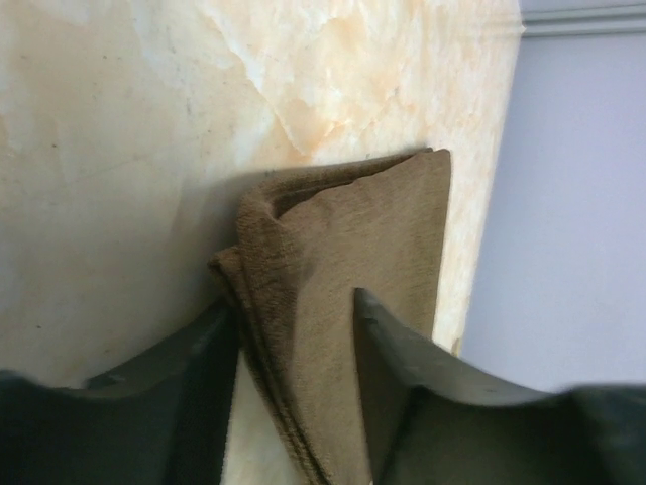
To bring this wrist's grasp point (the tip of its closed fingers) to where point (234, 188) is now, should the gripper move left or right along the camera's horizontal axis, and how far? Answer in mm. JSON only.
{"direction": "left", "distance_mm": 20}

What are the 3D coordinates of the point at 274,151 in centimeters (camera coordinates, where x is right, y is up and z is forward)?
(-1.8, 3.3, 15.6)

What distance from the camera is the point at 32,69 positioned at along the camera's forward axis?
0.264 feet

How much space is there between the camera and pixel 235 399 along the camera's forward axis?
16.4 cm

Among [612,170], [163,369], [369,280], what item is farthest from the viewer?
[612,170]

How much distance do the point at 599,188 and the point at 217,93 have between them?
2.140 ft

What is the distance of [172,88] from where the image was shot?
0.111 m

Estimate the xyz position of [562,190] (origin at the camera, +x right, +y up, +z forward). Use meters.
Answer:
(0.345, 0.075, 0.649)

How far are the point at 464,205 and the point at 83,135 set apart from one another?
1.450ft

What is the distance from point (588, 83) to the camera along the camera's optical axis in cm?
62.9

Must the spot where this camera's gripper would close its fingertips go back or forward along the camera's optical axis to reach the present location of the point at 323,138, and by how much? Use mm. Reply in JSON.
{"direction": "forward", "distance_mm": 37}

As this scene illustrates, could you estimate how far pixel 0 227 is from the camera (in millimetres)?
81

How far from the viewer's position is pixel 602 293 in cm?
63.2

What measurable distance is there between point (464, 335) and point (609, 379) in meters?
0.198

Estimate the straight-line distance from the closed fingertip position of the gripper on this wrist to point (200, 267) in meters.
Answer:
0.035

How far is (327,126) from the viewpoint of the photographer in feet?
0.615

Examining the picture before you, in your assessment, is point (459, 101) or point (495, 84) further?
point (495, 84)

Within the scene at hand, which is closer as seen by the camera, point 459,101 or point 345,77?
point 345,77

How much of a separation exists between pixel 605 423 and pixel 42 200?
0.323 feet

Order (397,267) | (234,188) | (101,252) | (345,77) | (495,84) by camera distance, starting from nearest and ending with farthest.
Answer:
(101,252) < (234,188) < (345,77) < (397,267) < (495,84)

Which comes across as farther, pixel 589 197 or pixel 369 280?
pixel 589 197

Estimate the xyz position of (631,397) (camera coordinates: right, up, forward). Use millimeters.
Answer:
(23, -12, 34)

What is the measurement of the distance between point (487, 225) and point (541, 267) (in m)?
0.098

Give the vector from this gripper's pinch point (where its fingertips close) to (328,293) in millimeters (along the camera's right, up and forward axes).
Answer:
(11, -2, 37)

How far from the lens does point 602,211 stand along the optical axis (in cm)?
62.8

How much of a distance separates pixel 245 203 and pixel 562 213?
2.078 feet

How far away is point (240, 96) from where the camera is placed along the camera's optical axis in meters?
0.135
